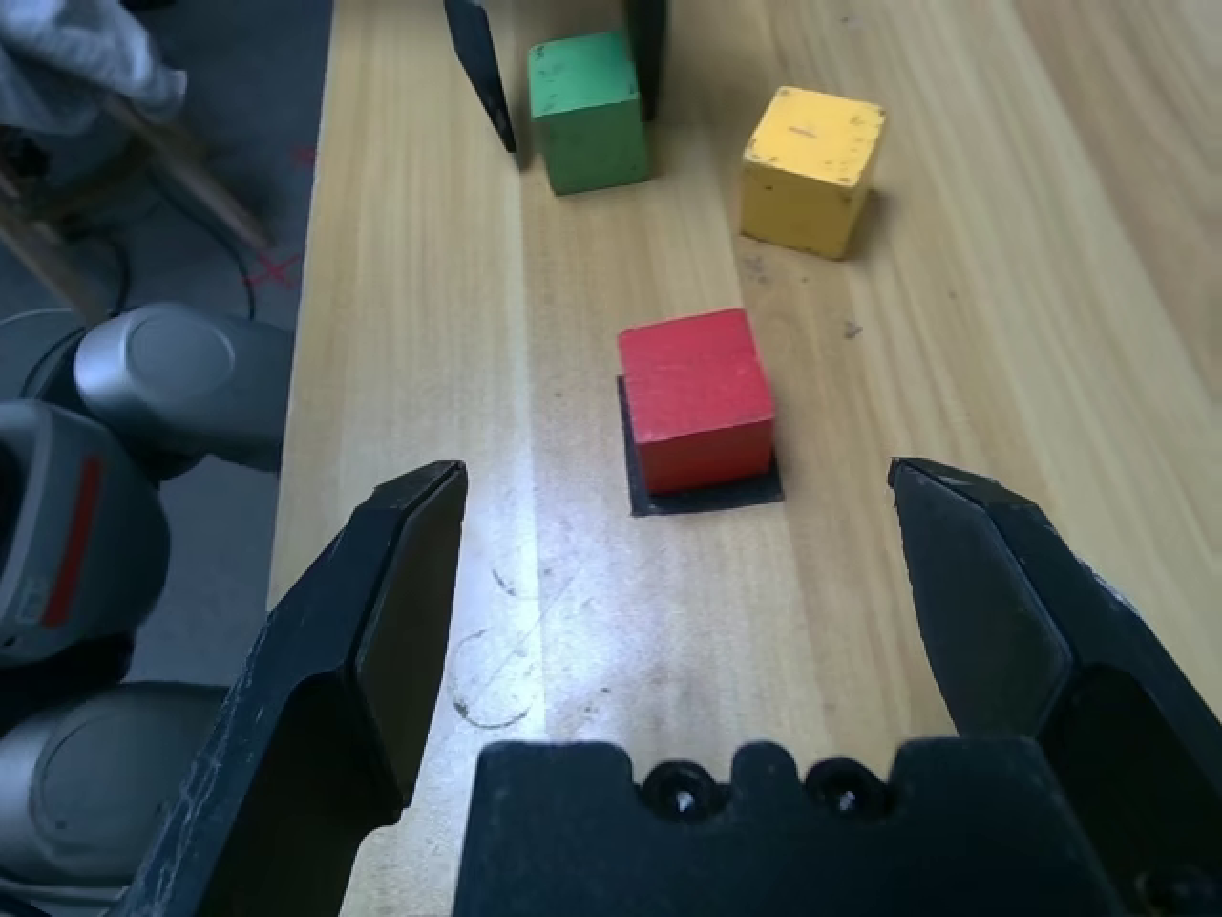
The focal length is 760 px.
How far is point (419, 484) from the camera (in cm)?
11.1
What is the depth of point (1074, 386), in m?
0.243
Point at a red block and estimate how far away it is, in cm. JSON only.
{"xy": [701, 411], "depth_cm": 21.2}
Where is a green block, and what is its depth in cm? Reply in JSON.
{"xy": [583, 77], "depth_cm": 27.4}
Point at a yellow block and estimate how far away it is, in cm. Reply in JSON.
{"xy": [812, 151], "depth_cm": 24.9}
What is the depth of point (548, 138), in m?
0.277
